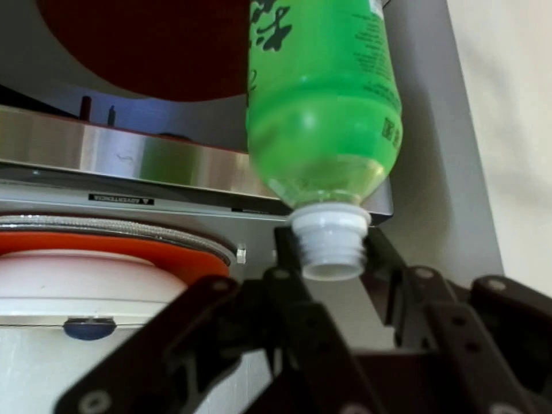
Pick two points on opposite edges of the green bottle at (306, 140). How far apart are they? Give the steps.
Physical span: about 6.1 cm
Edge pixels: (247, 140), (401, 140)
Span in the image = 401 - 247 = 154 px
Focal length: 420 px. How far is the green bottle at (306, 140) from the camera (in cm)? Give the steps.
Depth = focal length * physical span / span in the image = 420 * 6.1 / 154 = 16.6 cm
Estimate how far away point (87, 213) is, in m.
0.370
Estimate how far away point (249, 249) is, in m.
0.528
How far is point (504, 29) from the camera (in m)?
0.460
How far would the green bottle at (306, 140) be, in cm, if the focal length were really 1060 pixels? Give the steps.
Depth = focal length * physical span / span in the image = 1060 * 6.1 / 154 = 42.0 cm
